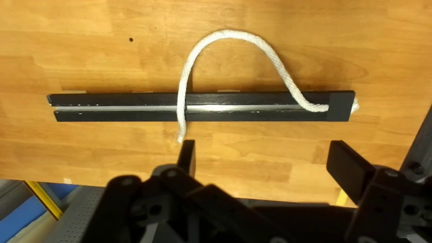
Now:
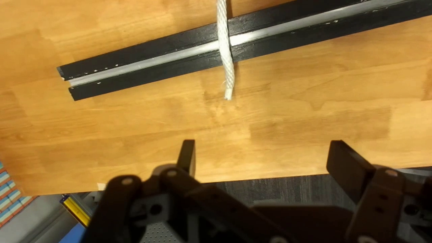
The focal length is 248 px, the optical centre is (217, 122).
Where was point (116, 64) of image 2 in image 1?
[96, 104]
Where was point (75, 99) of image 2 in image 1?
[57, 120]
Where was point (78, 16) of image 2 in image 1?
[69, 56]
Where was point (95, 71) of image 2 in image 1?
[78, 105]
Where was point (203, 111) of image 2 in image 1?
[160, 141]
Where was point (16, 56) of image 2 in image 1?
[7, 71]
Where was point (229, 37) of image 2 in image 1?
[185, 105]
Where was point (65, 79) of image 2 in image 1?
[52, 105]
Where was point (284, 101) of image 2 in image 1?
[221, 146]
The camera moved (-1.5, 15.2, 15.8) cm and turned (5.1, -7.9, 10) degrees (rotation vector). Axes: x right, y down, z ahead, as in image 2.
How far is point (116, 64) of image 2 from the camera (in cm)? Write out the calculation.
Match in image 1: (96, 104)
Lens distortion: small
Corrected for the turn = (96, 104) rotated by (-5.1, 7.9, -10) degrees = (136, 144)
Disparity in y = 144 - 64 = 80 px
Pixels from centre = 144 - 122 = 22 px
Depth = (focal length * move down - pixels from centre * move ahead) / disparity = (248 * 15.2 - 22 * 15.8) / 80 = (3769.6 - 347.6) / 80 = 3422 / 80 = 42.8 cm
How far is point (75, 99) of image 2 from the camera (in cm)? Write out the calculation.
Match in image 1: (57, 120)
Lens distortion: small
Corrected for the turn = (57, 120) rotated by (-5.1, 7.9, -10) degrees = (104, 165)
Disparity in y = 165 - 99 = 66 px
Pixels from centre = 165 - 122 = 43 px
Depth = (focal length * move down - pixels from centre * move ahead) / disparity = (248 * 15.2 - 43 * 15.8) / 66 = (3769.6 - 679.4) / 66 = 3090.2 / 66 = 46.8 cm
